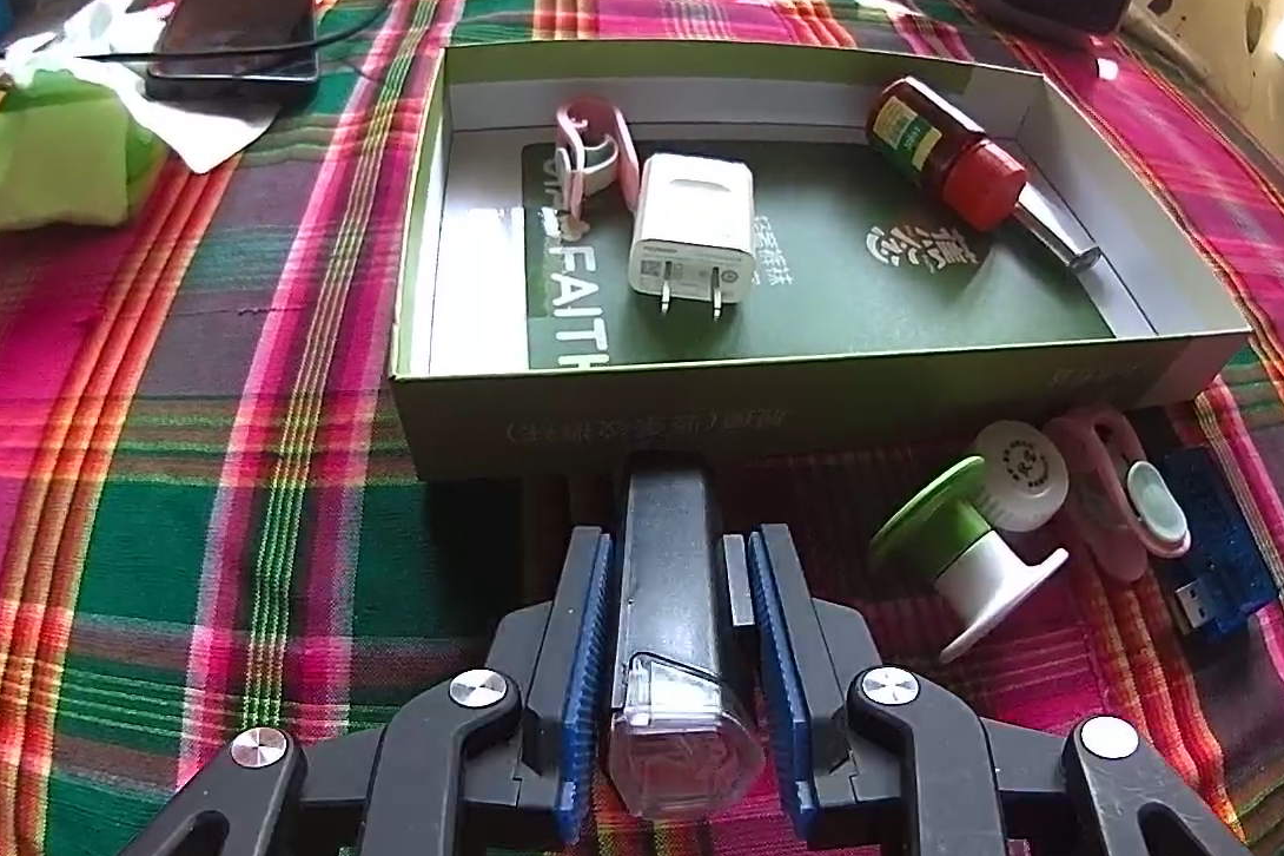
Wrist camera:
(1) After swapping the positions of the green-and-white spool and the phone in an editor, which side of the green-and-white spool is the phone on, right or left?
Solution: right
(2) If the white cap at column 1023, row 473 and the red-capped brown bottle at column 946, row 147 were towed in a line straight toward the camera, would the red-capped brown bottle at column 946, row 147 be in front?
Solution: no
(3) Sweeping across the image from its right edge, which of the phone or the white charger plug would the gripper draw level with first?
Solution: the white charger plug
(4) If a sonar at the camera pinged, whose echo would come back first, the pink clip or the white cap at column 1023, row 473?
Solution: the white cap
(5) Which direction, left or right as seen by the camera, moves the pink clip horizontally farther from the green-and-white spool?
Solution: left
(6) Moving your eyes upward from the bottom of the picture, which do you hit first: the red-capped brown bottle at column 946, row 147 or the green-and-white spool?
Solution: the green-and-white spool
